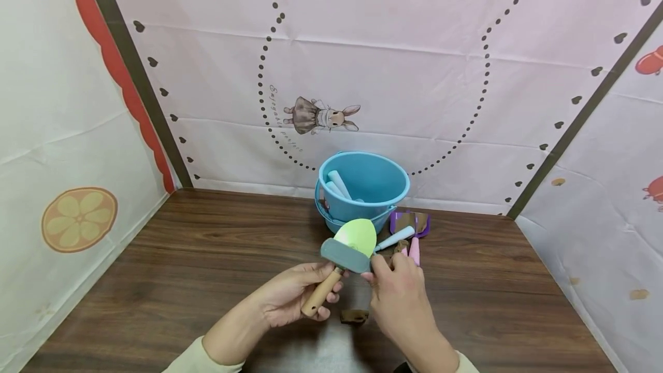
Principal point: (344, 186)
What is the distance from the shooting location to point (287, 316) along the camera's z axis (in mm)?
358

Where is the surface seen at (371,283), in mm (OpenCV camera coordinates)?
(41, 164, 383)

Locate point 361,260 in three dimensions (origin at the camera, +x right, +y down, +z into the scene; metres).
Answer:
(0.026, 0.127, 0.392)

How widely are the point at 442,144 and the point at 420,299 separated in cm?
42.7

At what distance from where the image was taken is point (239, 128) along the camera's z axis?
587 millimetres

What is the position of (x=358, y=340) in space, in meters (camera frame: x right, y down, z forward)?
(0.025, 0.311, 0.458)

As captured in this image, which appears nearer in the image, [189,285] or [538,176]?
[189,285]

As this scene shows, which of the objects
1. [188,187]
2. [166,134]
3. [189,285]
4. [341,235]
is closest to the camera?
[341,235]

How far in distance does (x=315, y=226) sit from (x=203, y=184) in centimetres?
34.8

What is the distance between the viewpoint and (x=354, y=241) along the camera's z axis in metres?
0.422

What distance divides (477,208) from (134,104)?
897 mm

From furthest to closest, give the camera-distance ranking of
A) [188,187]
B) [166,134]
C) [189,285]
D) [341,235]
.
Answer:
1. [188,187]
2. [166,134]
3. [189,285]
4. [341,235]

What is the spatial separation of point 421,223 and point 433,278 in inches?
6.18

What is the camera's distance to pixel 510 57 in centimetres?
50.1

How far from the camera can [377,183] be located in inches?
25.35

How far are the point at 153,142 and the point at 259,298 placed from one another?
0.495 metres

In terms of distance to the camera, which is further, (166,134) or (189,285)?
(166,134)

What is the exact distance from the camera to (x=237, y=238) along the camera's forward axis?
60.7cm

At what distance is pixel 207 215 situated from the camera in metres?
0.650

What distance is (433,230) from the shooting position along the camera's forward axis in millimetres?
693

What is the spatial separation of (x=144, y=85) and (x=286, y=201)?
1.378 ft

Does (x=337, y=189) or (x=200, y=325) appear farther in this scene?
(x=337, y=189)

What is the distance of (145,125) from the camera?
0.549m
